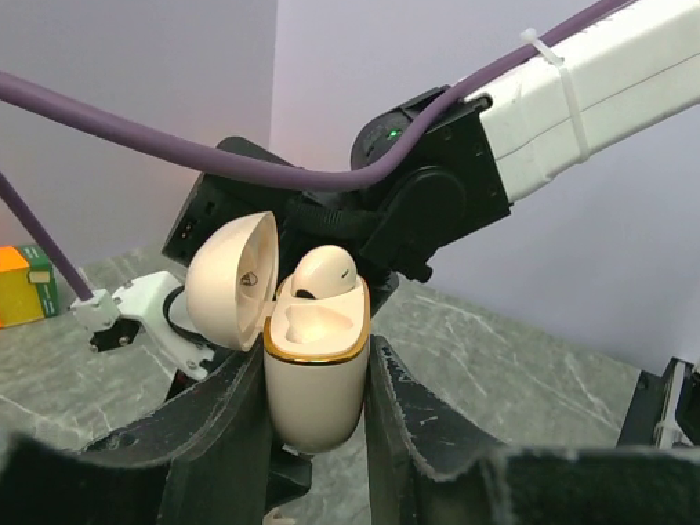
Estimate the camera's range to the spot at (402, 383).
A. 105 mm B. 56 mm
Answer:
A
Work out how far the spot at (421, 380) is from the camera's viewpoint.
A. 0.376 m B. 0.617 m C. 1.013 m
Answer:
B
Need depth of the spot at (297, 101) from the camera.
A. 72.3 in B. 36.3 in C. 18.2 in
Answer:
B
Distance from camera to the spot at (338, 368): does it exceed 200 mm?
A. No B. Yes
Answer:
A
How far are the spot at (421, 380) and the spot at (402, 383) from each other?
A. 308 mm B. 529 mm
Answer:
B
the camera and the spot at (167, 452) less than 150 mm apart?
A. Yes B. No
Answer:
A
